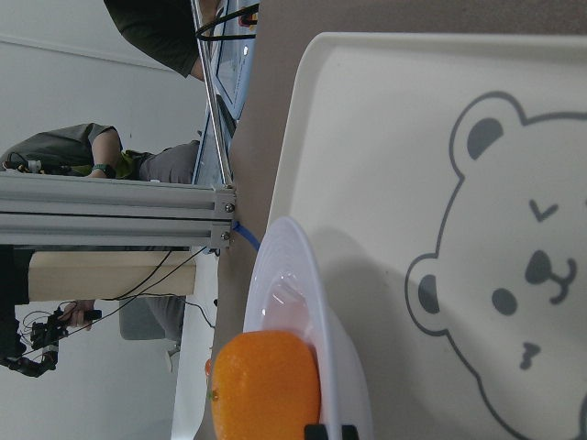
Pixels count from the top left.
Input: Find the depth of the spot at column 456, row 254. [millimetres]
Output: about 176 mm
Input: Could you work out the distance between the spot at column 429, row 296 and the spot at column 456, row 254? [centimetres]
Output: about 2.5 cm
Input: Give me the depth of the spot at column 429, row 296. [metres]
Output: about 0.189 m
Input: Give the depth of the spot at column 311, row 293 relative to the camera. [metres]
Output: about 0.197 m
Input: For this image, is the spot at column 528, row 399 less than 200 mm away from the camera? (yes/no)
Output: yes
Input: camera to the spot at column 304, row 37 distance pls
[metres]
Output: about 0.326 m
